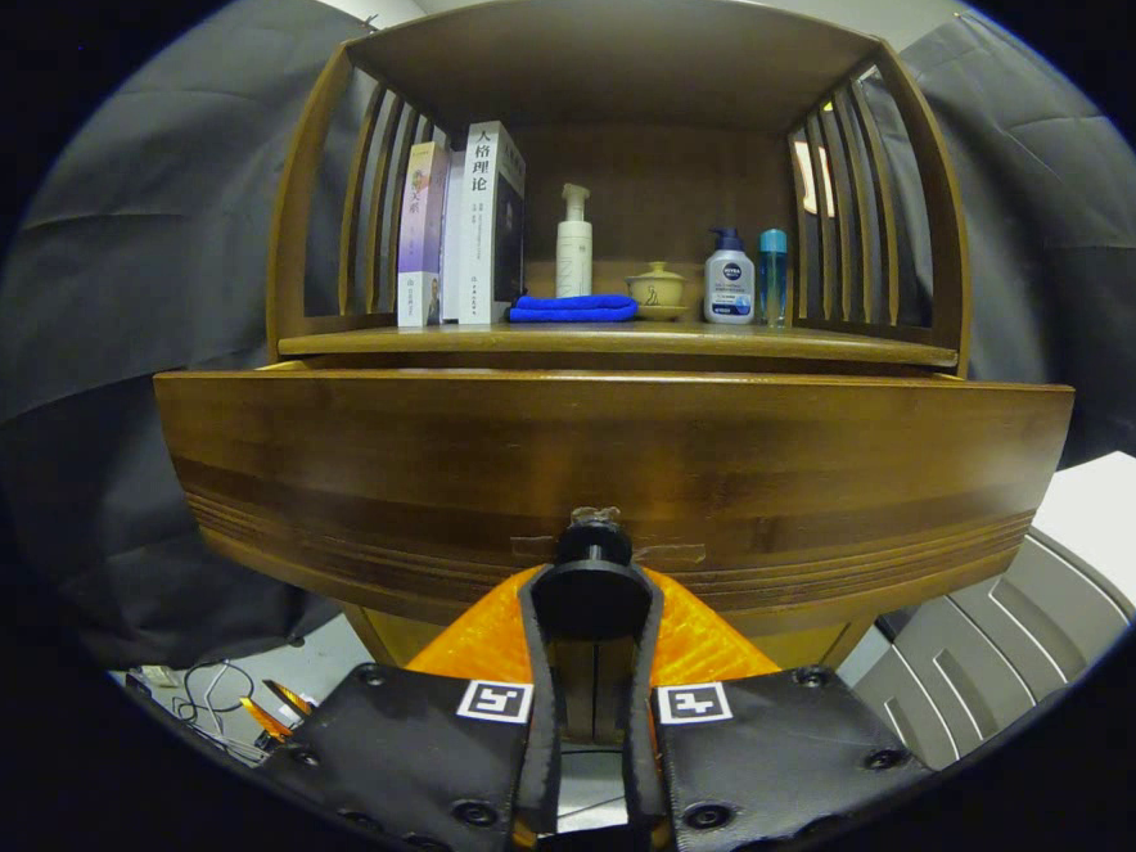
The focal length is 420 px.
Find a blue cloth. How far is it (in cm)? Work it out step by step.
Pixel: (607, 307)
Opposite edges: (513, 308), (636, 308)
Span in pixels = 636 - 513 = 123 px
True span ~ 13.5 cm
Depth = focal length * true span / span in pixels = 420 * 13.5 / 123 = 46.1 cm
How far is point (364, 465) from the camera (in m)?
0.158
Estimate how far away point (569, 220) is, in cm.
48.6
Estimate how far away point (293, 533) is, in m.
0.172
